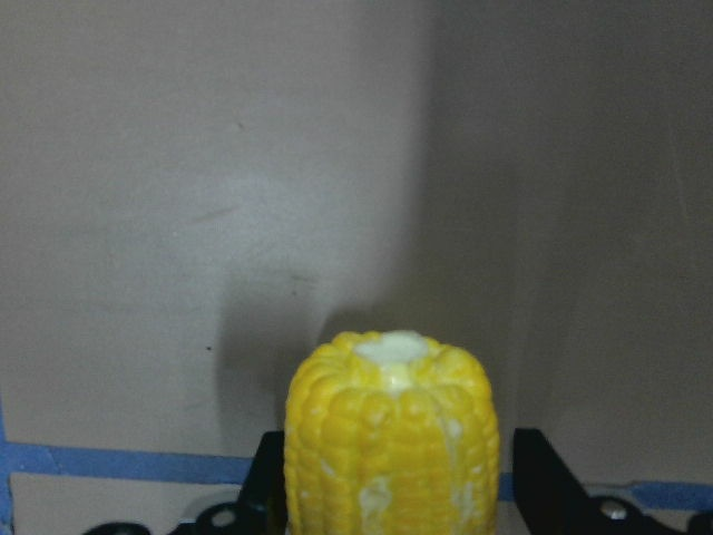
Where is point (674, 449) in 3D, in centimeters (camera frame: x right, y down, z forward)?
(9.5, 5.4, 15.5)

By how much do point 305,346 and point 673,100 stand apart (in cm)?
11.5

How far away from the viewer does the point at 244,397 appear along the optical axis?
149 mm

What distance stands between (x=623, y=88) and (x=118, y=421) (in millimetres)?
165

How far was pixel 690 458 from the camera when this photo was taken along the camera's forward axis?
0.156 meters

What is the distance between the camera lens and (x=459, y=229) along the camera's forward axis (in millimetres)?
138

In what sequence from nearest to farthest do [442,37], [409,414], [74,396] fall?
[409,414] < [442,37] < [74,396]

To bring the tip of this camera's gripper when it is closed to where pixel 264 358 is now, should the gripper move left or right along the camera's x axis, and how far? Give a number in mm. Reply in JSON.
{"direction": "left", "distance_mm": 39}

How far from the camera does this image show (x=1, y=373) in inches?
5.78

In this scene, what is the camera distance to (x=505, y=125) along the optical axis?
0.132 metres

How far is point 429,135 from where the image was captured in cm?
13.2

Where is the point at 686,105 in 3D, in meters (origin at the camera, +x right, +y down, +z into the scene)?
(0.083, -0.042, 0.131)

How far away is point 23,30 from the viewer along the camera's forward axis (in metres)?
0.125

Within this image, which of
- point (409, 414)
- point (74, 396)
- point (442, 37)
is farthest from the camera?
point (74, 396)

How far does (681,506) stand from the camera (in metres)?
0.160

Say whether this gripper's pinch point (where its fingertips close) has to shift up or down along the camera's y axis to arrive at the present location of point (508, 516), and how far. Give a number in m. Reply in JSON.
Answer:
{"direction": "down", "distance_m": 0.018}

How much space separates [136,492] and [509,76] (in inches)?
6.26

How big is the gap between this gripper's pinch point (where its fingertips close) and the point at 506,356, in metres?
0.046

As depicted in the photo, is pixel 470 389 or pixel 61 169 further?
pixel 61 169

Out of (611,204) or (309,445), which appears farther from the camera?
(611,204)

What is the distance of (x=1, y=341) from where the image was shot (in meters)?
0.144

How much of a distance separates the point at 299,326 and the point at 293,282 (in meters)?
0.013

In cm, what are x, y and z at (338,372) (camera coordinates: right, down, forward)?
(-0.5, 2.2, 11.1)

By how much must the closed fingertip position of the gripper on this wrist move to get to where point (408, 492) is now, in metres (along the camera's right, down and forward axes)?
(-0.003, -0.014, -0.060)

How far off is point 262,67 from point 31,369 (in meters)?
0.106

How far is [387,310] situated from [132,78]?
8.8 cm

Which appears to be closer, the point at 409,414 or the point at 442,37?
the point at 409,414
